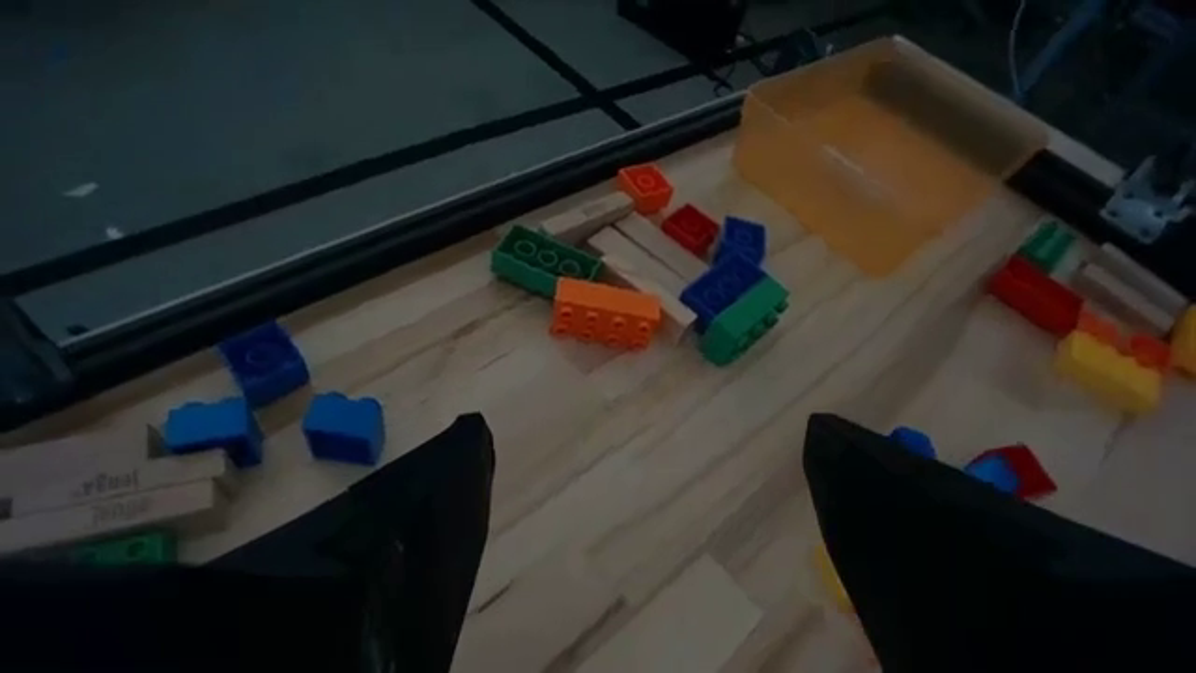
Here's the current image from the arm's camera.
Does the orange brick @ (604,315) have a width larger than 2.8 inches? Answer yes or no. No
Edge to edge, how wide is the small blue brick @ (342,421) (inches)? 1.4
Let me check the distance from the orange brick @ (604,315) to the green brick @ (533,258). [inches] 2.5
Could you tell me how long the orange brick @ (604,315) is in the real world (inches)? 2.5
